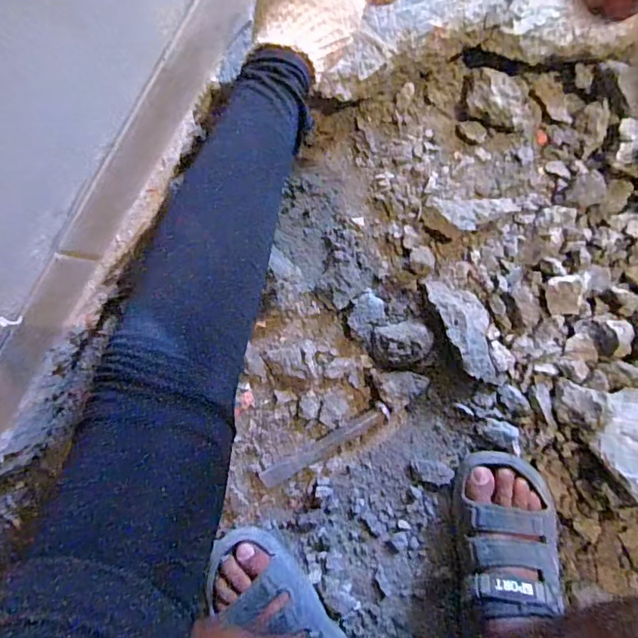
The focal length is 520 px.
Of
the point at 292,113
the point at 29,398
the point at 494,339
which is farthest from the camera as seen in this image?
the point at 494,339

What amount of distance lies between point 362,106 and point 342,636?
616 mm

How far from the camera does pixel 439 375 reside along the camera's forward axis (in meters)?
0.619

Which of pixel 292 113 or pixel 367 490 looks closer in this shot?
pixel 292 113

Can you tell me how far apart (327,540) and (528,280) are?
15.43 inches

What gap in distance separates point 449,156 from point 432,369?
251 mm

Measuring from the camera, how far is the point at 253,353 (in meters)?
0.600

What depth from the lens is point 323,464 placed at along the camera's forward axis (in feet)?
2.023

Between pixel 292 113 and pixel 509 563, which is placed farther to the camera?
pixel 509 563

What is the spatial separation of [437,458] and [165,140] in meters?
0.471

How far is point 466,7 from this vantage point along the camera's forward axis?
53.5 cm

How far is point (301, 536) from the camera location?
0.624 metres

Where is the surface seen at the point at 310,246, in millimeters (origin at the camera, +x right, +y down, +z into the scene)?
(-10, -84, 603)

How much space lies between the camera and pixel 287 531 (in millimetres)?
627

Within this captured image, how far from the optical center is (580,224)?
598mm

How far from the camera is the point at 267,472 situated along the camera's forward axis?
0.609 metres

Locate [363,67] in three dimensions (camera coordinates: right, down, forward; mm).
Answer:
(46, -261, 536)

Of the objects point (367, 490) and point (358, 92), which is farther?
point (367, 490)

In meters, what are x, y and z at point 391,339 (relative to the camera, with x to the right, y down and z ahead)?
(0.081, 0.023, 0.579)

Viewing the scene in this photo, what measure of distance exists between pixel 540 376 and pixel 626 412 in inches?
3.75

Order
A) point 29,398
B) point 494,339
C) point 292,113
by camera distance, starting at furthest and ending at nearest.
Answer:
point 494,339, point 29,398, point 292,113

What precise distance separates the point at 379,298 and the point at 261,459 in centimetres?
23.6

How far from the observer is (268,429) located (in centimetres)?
60.6
